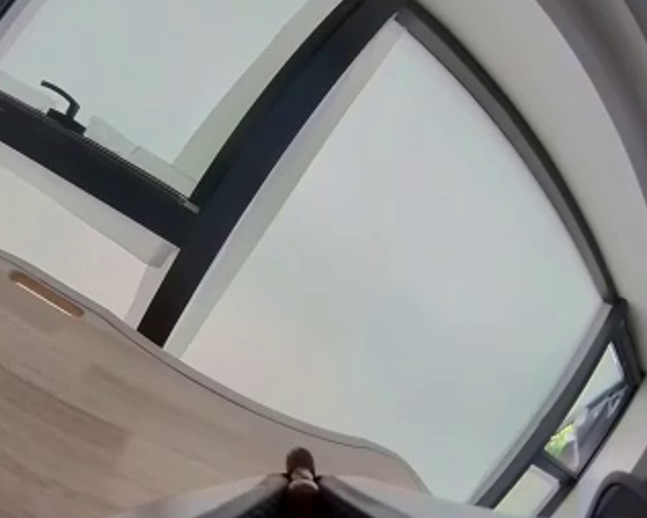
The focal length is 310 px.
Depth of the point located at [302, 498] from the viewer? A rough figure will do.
8 centimetres.
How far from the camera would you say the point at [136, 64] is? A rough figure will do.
66 centimetres.
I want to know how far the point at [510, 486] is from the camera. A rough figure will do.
111 centimetres.
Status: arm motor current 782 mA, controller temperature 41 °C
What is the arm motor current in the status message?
782 mA
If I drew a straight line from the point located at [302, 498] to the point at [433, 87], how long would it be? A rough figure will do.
108 centimetres.
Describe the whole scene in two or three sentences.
The camera is tilted and looks toward large windows with dark frames and pale, bright panes, one of which has a black handle. A light wood-grain surface with a slot near its edge fills the lower left, and the gripper shows at the bottom centre with a small brown rounded thing at its tip. On the right are a pale wall and a smaller window with a bit of green visible through it.
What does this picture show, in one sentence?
It shows a tilted indoor view of large dark-framed windows above a light wood-look surface, with part of the gripper at the bottom edge.
